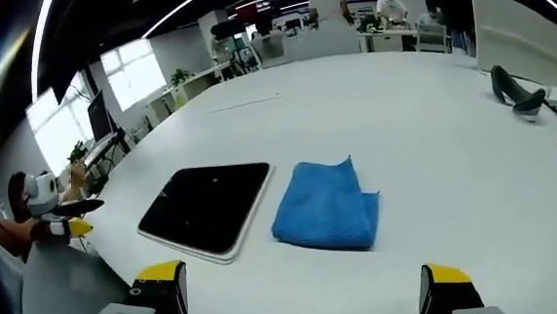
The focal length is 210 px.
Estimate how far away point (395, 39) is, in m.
2.007
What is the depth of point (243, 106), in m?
0.605
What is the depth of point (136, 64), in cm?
322.5
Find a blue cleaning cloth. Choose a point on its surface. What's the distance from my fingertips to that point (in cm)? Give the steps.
Where the fingertips would meet: at (309, 257), depth ≈ 12.8 cm
Blue cleaning cloth: at (325, 211), depth ≈ 20.9 cm
Forward = object depth - fingertip depth = 20.9 - 12.8 = 8.1 cm
Right of the fingertips ≈ 2.3 cm
Down from the fingertips ≈ -1.7 cm
Straight-line distance = √(forward² + right² + down²) = √(8.1² + 2.3² + (-1.7)²) = 8.6 cm
